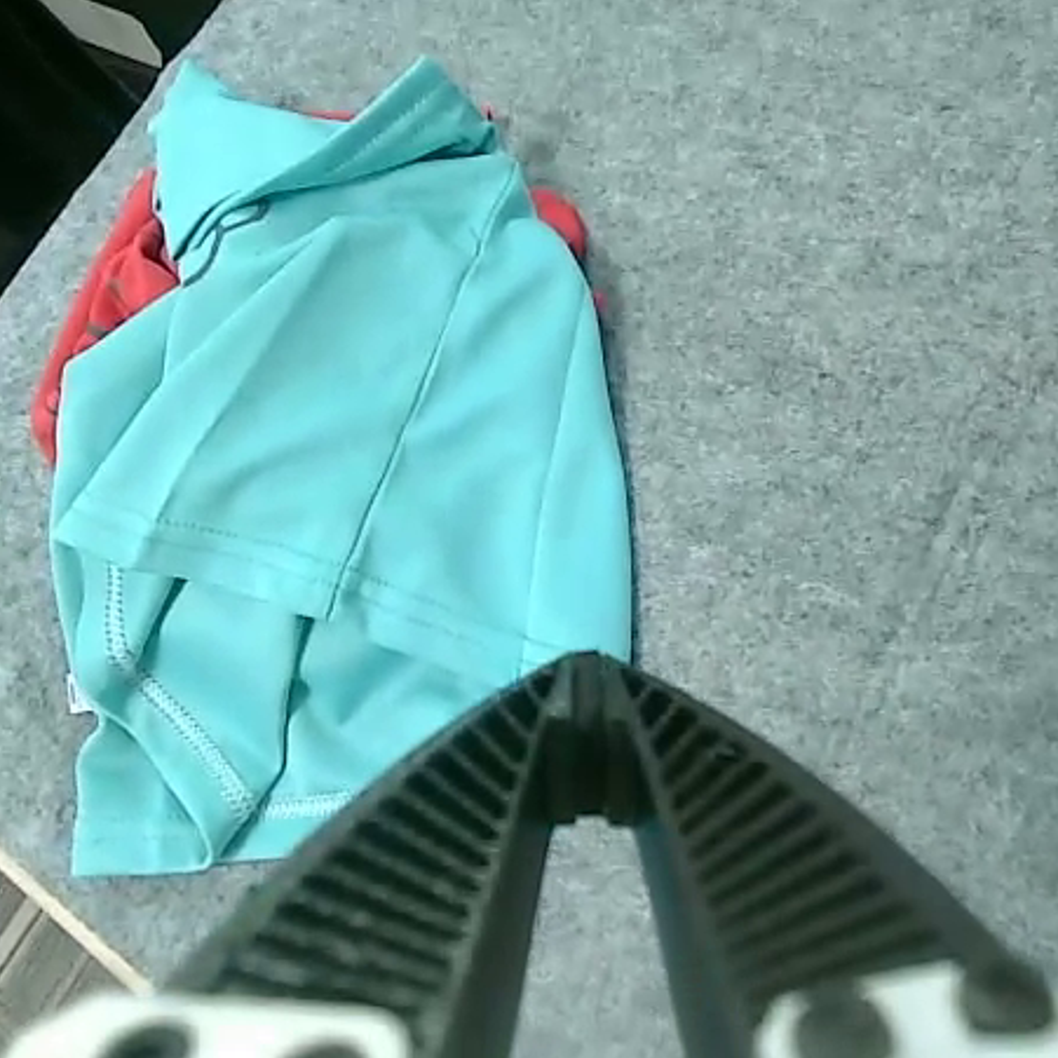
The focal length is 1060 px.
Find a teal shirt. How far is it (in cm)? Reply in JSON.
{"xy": [341, 453], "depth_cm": 32.2}
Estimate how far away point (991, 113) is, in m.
0.346
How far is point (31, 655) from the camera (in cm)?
36.6
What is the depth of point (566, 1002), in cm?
28.7
